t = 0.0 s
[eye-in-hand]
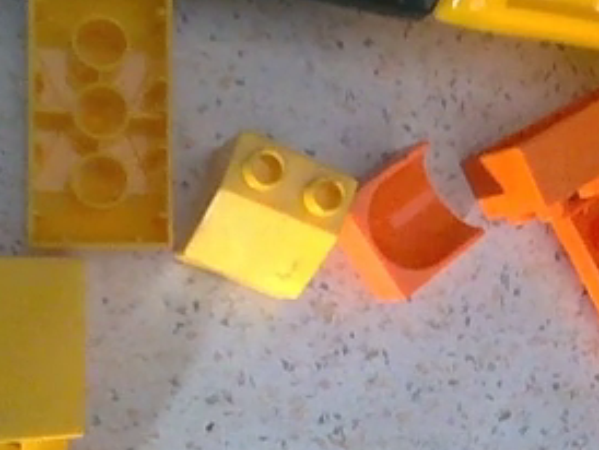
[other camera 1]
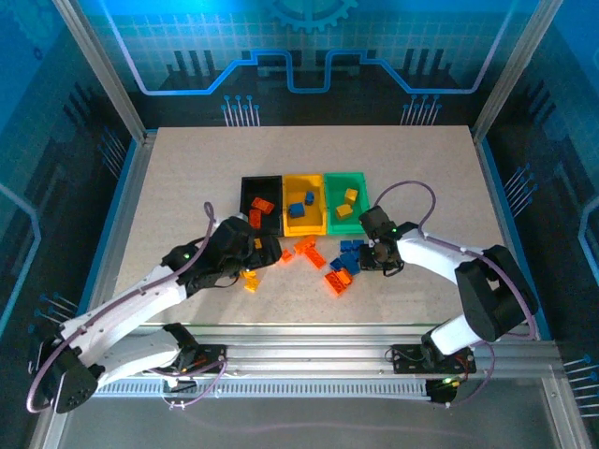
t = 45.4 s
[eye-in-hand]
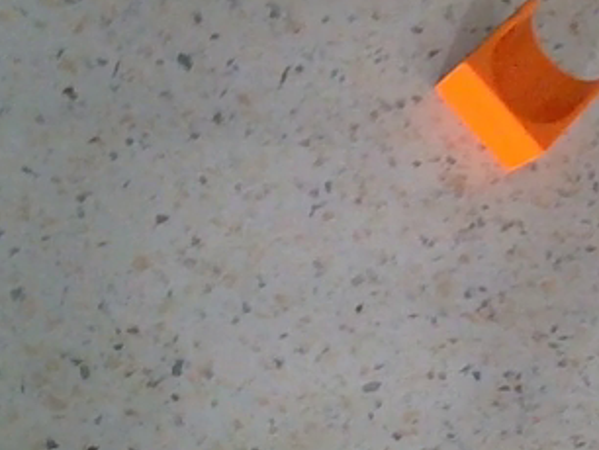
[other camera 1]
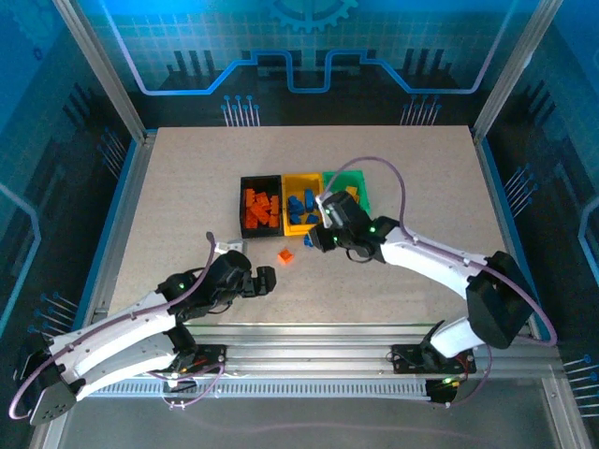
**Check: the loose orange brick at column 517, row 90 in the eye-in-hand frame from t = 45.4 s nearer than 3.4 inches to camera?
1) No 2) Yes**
1

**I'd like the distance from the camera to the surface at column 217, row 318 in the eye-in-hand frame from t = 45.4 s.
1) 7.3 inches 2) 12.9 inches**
1

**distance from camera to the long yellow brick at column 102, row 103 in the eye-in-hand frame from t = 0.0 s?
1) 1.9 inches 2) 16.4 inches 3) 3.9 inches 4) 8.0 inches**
4

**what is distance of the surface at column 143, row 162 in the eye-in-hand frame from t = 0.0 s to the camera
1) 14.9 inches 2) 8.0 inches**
2

